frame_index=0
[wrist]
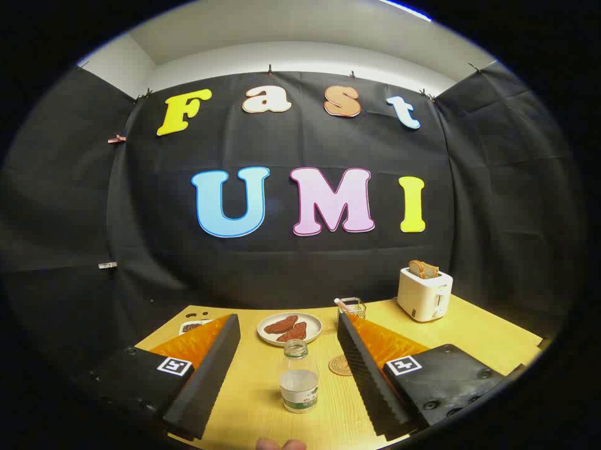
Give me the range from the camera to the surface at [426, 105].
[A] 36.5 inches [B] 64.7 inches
[A]
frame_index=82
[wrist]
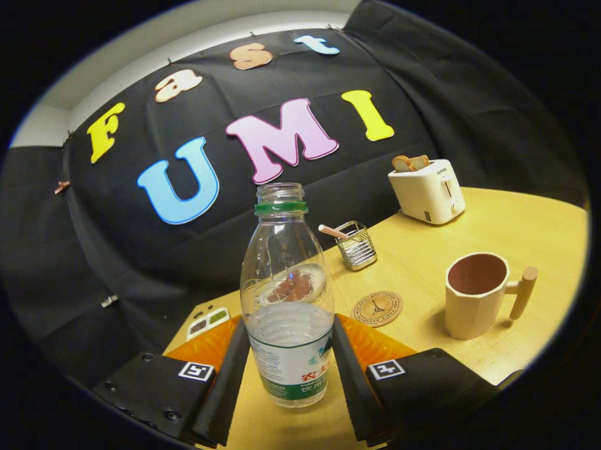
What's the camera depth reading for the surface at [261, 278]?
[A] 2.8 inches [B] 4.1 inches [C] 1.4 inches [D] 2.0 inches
[B]
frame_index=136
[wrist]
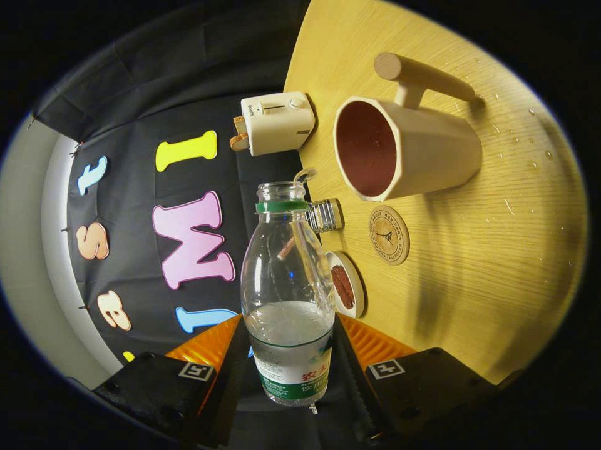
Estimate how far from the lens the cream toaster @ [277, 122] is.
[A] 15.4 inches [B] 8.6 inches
[A]
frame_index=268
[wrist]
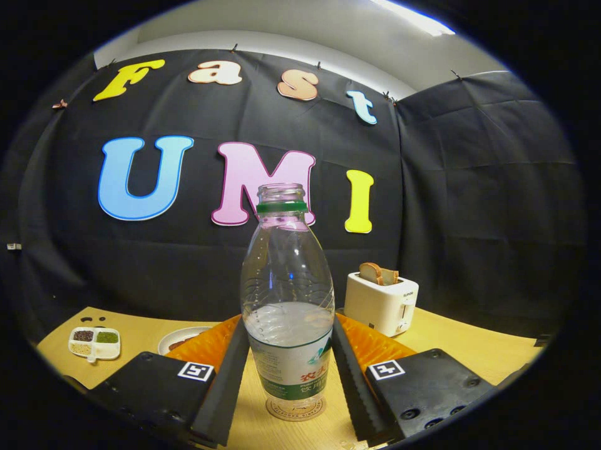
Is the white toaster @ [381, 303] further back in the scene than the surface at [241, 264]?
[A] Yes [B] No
[B]
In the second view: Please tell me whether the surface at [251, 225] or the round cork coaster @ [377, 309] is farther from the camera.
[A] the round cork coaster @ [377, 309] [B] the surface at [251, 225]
[B]
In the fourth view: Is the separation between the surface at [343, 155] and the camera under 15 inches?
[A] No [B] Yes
[A]
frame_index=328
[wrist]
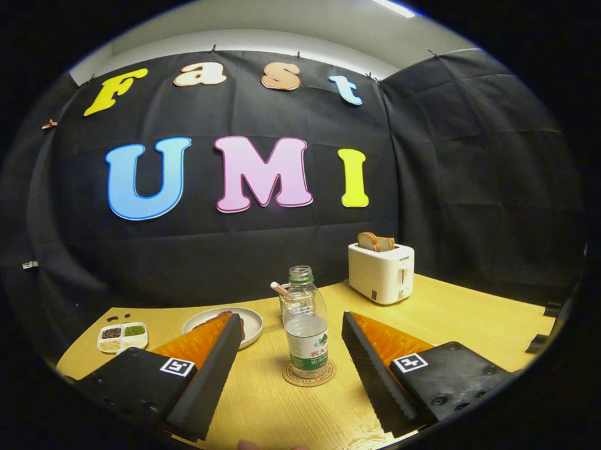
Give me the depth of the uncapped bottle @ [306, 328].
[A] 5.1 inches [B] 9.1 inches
[B]
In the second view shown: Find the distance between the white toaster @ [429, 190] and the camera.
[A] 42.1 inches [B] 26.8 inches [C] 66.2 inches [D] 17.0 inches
[D]
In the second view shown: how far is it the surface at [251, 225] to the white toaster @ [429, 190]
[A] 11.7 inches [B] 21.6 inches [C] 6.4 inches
[B]
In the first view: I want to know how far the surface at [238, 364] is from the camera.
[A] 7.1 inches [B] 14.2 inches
[B]
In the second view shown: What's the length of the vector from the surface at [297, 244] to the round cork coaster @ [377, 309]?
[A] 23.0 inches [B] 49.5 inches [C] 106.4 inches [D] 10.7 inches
[D]
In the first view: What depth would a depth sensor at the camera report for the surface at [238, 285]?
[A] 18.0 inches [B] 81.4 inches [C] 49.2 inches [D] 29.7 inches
[D]
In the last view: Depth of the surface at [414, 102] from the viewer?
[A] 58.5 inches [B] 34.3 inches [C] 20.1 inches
[B]
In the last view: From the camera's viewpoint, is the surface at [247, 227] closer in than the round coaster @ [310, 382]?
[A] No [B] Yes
[A]
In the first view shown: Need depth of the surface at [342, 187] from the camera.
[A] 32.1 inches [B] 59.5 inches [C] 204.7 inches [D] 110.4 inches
[A]
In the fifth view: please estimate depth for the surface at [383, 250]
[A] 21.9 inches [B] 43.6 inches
[A]
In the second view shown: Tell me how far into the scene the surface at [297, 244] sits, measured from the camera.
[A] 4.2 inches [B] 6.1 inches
[A]
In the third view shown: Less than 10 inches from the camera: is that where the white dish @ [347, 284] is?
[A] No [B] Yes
[A]
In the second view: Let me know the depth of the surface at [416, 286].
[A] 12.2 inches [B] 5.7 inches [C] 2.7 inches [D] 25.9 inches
[A]
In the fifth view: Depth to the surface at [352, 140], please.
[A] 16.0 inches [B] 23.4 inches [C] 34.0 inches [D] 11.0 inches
[C]
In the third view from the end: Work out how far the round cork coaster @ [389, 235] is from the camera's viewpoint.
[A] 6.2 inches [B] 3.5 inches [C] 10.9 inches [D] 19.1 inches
[C]
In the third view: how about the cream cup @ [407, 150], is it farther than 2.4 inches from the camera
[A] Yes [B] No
[A]
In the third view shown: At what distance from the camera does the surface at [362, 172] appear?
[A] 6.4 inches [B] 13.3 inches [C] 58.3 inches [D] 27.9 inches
[A]
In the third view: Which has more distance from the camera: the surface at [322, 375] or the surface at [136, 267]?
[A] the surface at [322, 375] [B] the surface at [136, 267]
[B]
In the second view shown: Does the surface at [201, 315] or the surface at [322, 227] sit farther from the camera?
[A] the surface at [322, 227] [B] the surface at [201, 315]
[B]
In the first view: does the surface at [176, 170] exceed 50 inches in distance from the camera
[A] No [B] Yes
[A]
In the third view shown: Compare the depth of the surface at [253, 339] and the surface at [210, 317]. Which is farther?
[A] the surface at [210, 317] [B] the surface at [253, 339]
[A]
